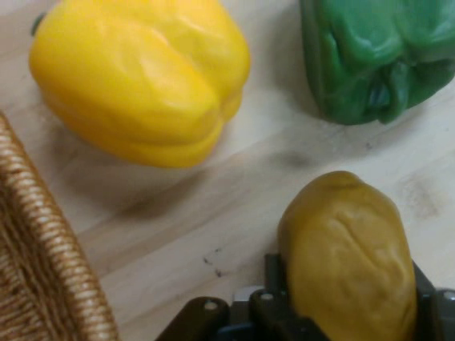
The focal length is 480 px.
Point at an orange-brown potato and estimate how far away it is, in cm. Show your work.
Location: (348, 255)
Edges: (285, 280), (409, 253)
Span in pixels = √((409 − 285)² + (280 − 253)²) = 127 px
Physical span ≈ 4.0 cm
Depth = focal length × physical span ÷ span in pixels = 480 × 4.0 ÷ 127 = 15.1 cm
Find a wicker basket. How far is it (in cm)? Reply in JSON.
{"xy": [41, 304], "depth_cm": 21.5}
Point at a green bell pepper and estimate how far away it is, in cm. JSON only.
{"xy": [389, 52], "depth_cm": 17.9}
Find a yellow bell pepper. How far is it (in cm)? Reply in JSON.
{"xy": [141, 76], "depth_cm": 17.0}
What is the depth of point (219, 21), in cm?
18.4
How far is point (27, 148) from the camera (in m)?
0.235
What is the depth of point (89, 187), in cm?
23.2
